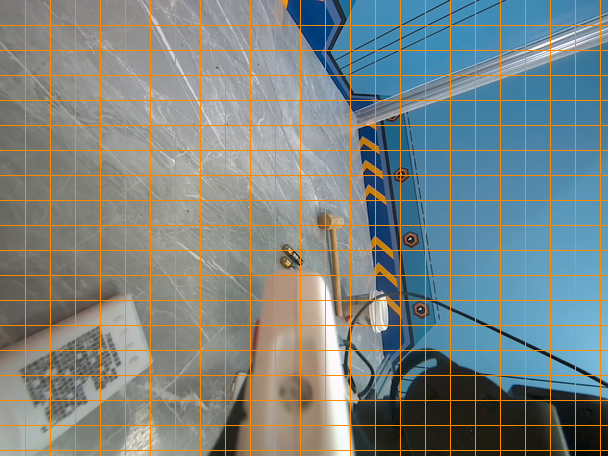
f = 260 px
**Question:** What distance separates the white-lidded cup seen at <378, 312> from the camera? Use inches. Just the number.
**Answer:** 18.4

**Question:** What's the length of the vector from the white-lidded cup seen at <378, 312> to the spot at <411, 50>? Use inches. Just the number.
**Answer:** 24.3

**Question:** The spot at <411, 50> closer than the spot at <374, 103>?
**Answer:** Yes.

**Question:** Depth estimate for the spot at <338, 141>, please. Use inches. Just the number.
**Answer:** 25.2

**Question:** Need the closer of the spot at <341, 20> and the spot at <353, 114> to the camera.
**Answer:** spot at <341, 20>

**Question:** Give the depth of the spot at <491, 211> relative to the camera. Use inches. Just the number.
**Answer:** 28.6

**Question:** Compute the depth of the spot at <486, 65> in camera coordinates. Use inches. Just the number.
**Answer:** 28.5

